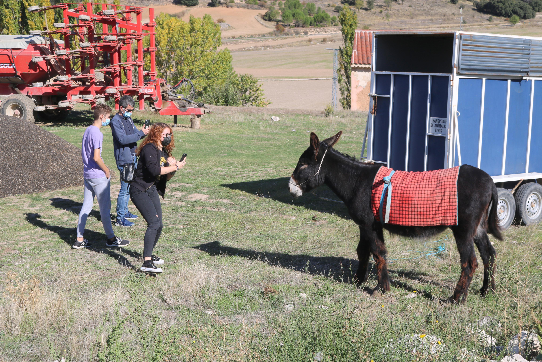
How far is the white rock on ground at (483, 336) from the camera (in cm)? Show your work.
Edge pixels: (472, 328), (495, 345)
Physical span ≈ 24.3 cm
Apparent span = √((495 - 472)² + (345 - 328)²) = 29 px
Focal length ≈ 480 px
Distance from the camera = focal length · physical span / apparent span = 480 · 24.3 / 29 = 402.2 cm
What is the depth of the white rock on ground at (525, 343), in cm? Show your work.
Edge pixels: (508, 342), (539, 342)
Physical span ≈ 25.9 cm
Apparent span = 539 - 508 = 31 px
Distance from the camera = focal length · physical span / apparent span = 480 · 25.9 / 31 = 401.0 cm
